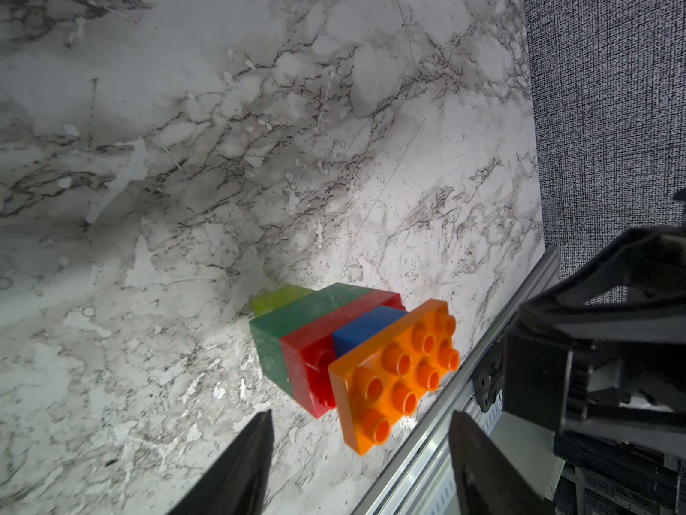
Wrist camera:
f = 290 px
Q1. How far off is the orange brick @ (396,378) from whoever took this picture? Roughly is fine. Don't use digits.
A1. eleven centimetres

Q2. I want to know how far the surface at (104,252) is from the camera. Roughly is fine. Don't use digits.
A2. fifteen centimetres

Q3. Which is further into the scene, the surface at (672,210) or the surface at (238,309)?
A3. the surface at (672,210)

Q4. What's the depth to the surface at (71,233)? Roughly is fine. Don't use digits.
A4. fourteen centimetres

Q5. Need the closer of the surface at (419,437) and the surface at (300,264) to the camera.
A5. the surface at (300,264)

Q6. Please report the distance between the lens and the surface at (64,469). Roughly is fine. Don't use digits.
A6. fourteen centimetres

